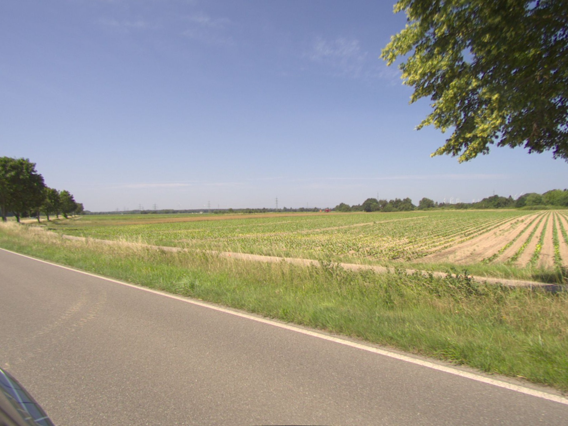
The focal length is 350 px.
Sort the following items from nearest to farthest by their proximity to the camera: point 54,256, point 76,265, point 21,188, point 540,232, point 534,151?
1. point 534,151
2. point 76,265
3. point 54,256
4. point 540,232
5. point 21,188

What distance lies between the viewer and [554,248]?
67.4 feet

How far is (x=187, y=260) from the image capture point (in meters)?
10.1

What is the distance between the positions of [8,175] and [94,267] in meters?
53.9

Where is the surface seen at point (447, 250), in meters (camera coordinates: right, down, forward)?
(9.90, 2.18, 21.17)

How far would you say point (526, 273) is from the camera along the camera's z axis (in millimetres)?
10058

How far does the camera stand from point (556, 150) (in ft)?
23.9

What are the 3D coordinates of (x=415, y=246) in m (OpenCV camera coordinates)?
(9.02, 2.26, 24.00)

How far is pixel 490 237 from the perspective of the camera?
97.4 ft

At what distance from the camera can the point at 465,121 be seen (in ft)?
19.4

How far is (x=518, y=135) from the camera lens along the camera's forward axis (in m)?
6.09

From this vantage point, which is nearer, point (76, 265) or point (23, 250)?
point (76, 265)

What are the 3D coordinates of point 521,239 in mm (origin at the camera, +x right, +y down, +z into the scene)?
(18386, 2003, 26886)

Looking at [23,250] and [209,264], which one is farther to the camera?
[23,250]

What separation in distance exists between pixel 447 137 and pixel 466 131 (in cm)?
36

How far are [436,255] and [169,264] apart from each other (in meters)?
14.2

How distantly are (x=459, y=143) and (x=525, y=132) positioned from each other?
117 centimetres

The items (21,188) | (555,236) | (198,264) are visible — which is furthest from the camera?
(21,188)

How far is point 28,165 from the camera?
55.1 m

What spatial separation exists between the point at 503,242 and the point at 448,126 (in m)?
23.4

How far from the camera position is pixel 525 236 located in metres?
29.7

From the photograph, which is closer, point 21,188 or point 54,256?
point 54,256

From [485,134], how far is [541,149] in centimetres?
173
